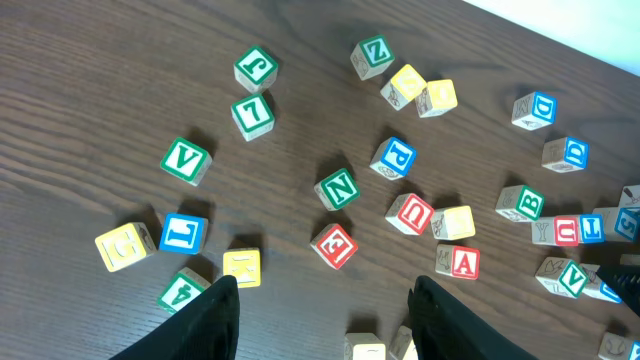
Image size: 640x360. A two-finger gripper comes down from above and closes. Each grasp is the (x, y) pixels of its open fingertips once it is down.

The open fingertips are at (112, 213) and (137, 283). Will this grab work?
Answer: Yes

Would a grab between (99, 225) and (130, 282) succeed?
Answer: Yes

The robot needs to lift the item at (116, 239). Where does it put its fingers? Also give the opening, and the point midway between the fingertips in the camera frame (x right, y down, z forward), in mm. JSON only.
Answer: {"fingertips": [[118, 215], [147, 275]], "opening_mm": 58, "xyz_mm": [-164, 56, 279]}

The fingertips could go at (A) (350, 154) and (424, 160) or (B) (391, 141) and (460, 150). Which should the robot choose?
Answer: A

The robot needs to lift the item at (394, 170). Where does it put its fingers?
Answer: [[366, 147], [409, 174]]

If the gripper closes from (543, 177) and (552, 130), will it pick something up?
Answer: Yes

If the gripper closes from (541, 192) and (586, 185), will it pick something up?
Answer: No

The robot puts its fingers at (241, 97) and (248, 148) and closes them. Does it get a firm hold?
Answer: Yes

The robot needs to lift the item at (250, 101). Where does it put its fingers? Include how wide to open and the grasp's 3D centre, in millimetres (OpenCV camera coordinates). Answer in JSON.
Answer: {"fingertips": [[228, 133], [277, 109]], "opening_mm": 52, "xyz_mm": [-67, -57, 314]}

